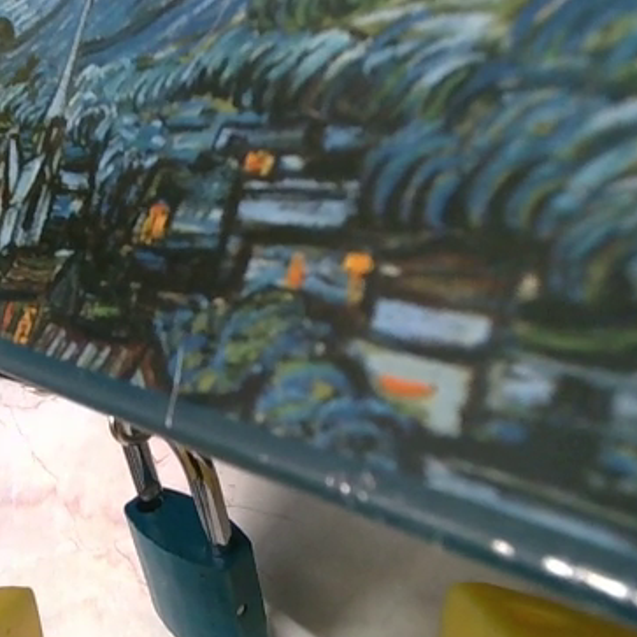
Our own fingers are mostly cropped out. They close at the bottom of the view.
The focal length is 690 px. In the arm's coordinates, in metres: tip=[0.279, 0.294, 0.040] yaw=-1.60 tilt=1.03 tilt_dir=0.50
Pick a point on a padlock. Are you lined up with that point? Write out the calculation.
Padlock: at (200, 578)
Going straight down, the gripper lands at: (357, 620)
Gap right in the picture ≈ -0.009 m
Gap up in the picture ≈ 0.006 m
Picture right, in the arm's axes = (cos(yaw), sin(yaw)) = (cos(-1.60), sin(-1.60)) = (-0.029, -1.000)
Picture up, in the arm's axes = (-sin(yaw), cos(yaw)) = (1.000, -0.029)
Move = gap right * picture right + gap up * picture up = -0.009 * (-0.029, -1.000) + 0.006 * (1.000, -0.029) = (0.006, 0.009) m
New position = tip + move = (0.279, 0.294) + (0.006, 0.009) = (0.285, 0.303) m
Distance to move = sqrt(0.006^2 + 0.009^2) = 0.011 m
Lined up (within 0.02 m)? 0.011 < 0.02, so yes
